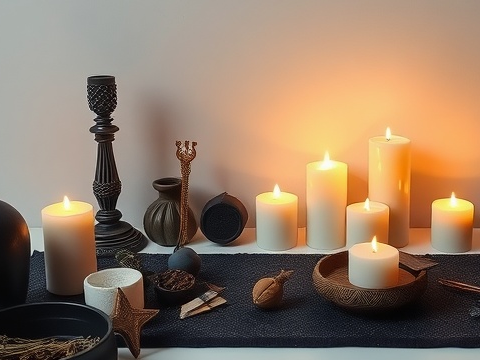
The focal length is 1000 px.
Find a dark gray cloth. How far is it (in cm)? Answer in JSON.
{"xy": [394, 325], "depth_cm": 128.7}
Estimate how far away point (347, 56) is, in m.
1.615
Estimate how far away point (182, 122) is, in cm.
163.8
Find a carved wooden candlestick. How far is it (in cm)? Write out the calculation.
Position in the image: (107, 169)
Endpoints: (97, 75), (117, 249)
Apparent size = sqrt((117 - 97)^2 + (249 - 75)^2) = 175 px
Actual size ≈ 27.2 cm
Distance = focal length * actual size / apparent size = 1000 * 27.2 / 175 = 155.4 cm
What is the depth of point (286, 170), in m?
1.658
